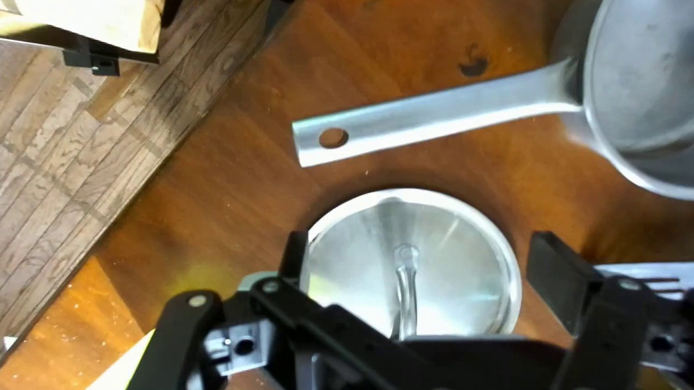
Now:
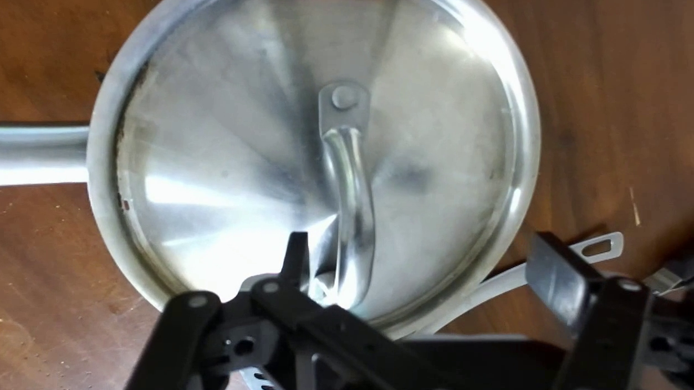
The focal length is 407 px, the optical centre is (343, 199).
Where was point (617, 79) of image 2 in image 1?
out of view
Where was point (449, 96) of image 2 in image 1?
out of view
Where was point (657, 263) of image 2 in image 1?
out of view
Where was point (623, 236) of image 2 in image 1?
out of view
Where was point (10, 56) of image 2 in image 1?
[402, 71]
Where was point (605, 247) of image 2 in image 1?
out of view
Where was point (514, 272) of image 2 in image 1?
out of view
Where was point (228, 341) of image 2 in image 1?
on the gripper
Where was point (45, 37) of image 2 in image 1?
[424, 49]
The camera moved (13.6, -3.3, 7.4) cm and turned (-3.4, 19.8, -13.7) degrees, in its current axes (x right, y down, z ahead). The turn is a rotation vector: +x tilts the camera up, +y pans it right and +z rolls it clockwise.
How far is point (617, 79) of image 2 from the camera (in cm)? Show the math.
In image 1: out of view, so can't triangulate
Depth by eye ≈ 27.1 cm
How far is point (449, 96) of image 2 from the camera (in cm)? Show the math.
In image 1: out of view, so can't triangulate
Depth by eye ≈ 17.2 cm
